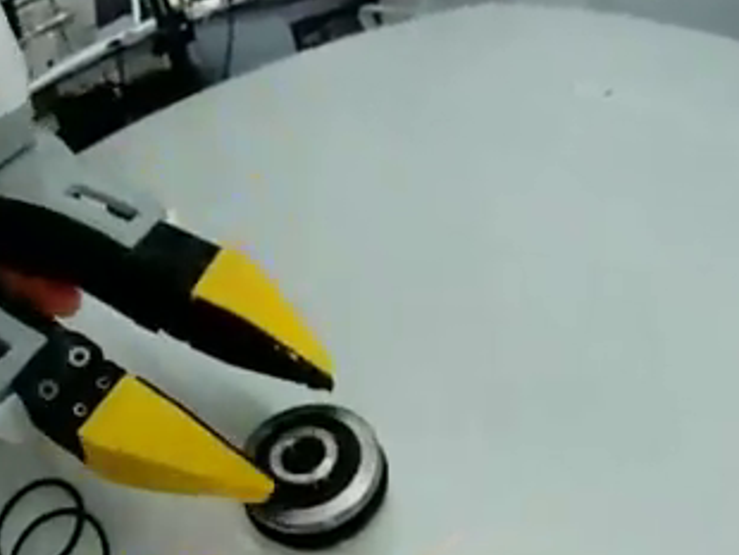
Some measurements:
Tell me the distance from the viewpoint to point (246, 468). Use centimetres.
11 cm
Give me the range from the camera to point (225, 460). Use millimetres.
109 mm
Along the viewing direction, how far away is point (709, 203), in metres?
0.24 m
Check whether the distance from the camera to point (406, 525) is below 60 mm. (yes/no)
No
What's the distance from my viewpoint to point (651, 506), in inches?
5 in
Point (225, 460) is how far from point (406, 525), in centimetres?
6 cm
